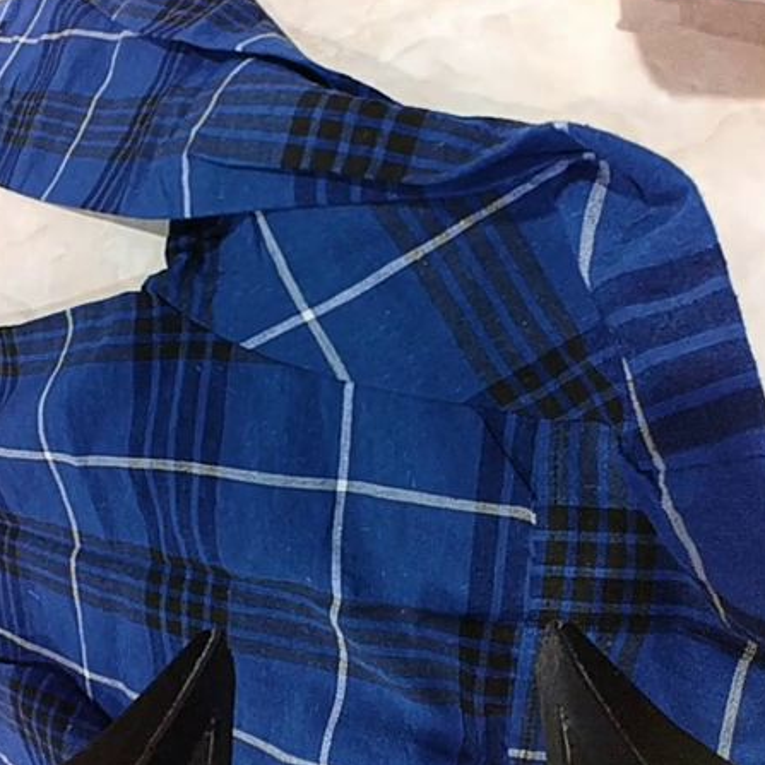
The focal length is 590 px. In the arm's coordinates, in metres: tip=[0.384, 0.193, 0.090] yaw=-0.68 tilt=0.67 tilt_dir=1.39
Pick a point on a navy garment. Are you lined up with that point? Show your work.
Navy garment: pixel (428, 404)
Spot straight below the gripper: (477, 568)
Offset right in the image ≈ -0.013 m
Offset up in the image ≈ 0.050 m
Image right, in the arm's axes = (cos(yaw), sin(yaw)) = (cos(-0.68), sin(-0.68)) = (0.778, -0.629)
Image up, in the arm's axes = (-sin(yaw), cos(yaw)) = (0.629, 0.778)
Move = offset right × image right + offset up × image up = -0.013 × (0.778, -0.629) + 0.050 × (0.629, 0.778) = (0.021, 0.047) m
Target = tip + move = (0.384, 0.193) + (0.021, 0.047) = (0.405, 0.240) m
Length of the move = √(0.021² + 0.047²) = 0.051 m
Lined up (within 0.02 m)? 0.051 ≥ 0.02, so no
